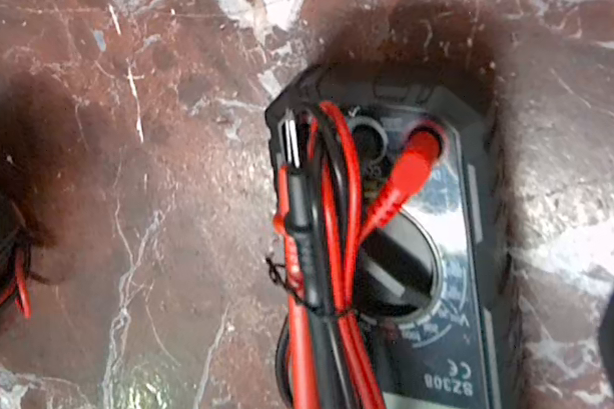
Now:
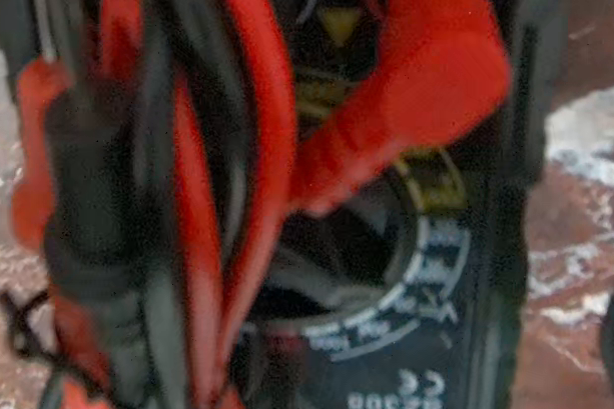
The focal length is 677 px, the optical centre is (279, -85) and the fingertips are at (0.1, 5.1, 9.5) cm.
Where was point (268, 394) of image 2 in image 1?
[388, 371]
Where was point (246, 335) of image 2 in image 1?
[374, 325]
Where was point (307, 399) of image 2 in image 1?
[405, 376]
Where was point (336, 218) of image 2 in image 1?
[406, 259]
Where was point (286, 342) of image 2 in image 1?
[391, 332]
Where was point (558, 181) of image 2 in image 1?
[562, 289]
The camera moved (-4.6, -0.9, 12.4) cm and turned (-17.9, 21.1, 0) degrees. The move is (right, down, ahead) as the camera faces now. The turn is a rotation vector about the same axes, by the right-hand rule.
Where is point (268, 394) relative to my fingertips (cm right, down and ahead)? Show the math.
In image 1: (388, 371)
Lens distortion: small
Without the rotation = (388, 371) rotated by (17.9, -21.1, 0) degrees = (136, 111)
Parallax in y = 111 - 394 = -283 px
Pixels from centre = 111 - (-85) = 196 px
Depth = (focal length * move down - pixels from centre * move ahead) / parallax = (677 * (-0.9) - 196 * 12.4) / (-283) = (-609.3 - 2430.4) / (-283) = -3039.7 / (-283) = 10.7 cm
Right of the camera: about -0.2 cm
Down from the camera: about 7.1 cm
Offset = (right, down, depth) - fingertips = (-0.2, 7.1, 10.7) - (0.1, 5.1, 9.5) = (-0.3, 2.0, 1.2) cm
Is that point where the fingertips would close? no
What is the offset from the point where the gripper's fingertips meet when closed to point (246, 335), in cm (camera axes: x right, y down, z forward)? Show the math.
In image 1: (374, 325)
Lens distortion: small, but non-square pixels can throw off triangulation
Depth: about 9.4 cm
Right of the camera: about -0.5 cm
Down from the camera: about 5.5 cm
Offset = (right, down, depth) - fingertips = (-0.5, 5.5, 9.4) - (0.1, 5.1, 9.5) = (-0.6, 0.4, -0.1) cm
Is that point where the fingertips would close? yes
